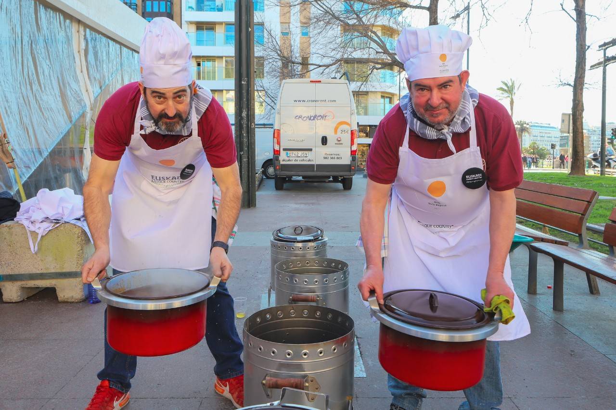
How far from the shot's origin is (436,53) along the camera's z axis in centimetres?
188

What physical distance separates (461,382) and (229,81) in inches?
1714

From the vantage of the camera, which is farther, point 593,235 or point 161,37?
point 593,235

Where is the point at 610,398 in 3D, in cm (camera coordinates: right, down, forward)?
(169, 108, 266)

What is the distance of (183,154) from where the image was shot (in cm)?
239

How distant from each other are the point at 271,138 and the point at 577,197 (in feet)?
41.3

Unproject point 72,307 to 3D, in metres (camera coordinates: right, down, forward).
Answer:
(-2.01, 0.88, 4.08)

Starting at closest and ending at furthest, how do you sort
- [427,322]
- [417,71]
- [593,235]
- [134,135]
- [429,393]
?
1. [427,322]
2. [417,71]
3. [134,135]
4. [429,393]
5. [593,235]

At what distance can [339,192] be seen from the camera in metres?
12.5

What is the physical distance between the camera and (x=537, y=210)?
5.34 metres

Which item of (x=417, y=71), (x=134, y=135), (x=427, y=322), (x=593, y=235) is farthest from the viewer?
(x=593, y=235)

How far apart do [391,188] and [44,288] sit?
3.73m

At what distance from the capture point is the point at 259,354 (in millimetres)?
1839

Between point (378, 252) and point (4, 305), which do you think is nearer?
point (378, 252)

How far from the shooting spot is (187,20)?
4547cm

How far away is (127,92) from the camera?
2340 millimetres

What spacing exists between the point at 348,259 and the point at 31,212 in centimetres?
327

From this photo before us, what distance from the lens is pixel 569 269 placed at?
5277 millimetres

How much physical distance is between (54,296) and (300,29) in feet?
127

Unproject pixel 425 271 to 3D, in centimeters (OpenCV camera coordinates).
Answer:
(54, 31, 221)

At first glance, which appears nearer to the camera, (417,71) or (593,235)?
(417,71)

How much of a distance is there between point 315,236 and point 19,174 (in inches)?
174

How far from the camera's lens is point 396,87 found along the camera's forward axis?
4400 centimetres
